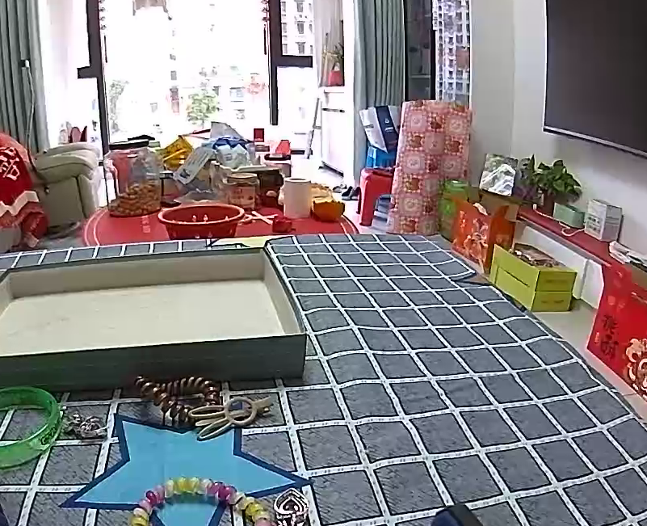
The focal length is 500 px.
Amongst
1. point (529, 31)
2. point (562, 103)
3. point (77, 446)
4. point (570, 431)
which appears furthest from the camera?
point (529, 31)

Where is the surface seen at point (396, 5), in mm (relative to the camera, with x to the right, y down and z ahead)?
(625, -1941, 3357)

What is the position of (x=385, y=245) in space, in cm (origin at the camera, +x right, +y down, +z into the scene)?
(8.7, -2.6, 69.7)

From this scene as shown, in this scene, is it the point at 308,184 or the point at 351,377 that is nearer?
the point at 351,377

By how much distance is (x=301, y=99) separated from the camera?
4.915 meters

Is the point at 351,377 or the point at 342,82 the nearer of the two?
the point at 351,377

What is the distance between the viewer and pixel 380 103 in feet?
11.811

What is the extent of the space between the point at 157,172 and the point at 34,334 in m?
1.198

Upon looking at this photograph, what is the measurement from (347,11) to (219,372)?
3826mm

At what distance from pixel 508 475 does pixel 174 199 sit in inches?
53.29

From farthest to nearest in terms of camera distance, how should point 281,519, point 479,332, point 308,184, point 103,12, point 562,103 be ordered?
point 103,12
point 562,103
point 308,184
point 479,332
point 281,519

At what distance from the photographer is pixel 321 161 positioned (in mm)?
4898

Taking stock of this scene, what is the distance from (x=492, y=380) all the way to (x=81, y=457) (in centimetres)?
30.9

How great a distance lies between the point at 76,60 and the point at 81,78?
20.6 centimetres

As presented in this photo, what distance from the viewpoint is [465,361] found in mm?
401

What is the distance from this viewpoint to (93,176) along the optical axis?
253.9cm

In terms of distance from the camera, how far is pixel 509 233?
7.838 ft

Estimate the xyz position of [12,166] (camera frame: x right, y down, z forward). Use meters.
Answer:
(-1.431, -0.536, 2.016)

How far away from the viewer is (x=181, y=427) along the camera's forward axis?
29.3 centimetres

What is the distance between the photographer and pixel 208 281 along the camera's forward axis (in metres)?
0.525

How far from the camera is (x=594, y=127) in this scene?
1.981m

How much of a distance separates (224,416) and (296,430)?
4.7 cm

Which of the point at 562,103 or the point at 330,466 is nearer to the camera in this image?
the point at 330,466
